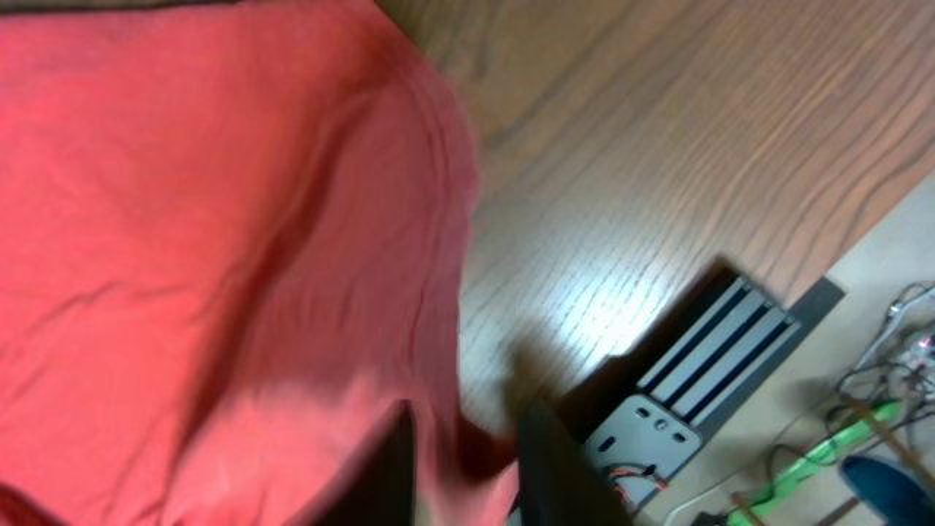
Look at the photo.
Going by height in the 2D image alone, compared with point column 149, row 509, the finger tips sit higher.
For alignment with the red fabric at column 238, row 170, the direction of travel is left.
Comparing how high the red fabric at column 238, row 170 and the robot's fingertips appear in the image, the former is higher.
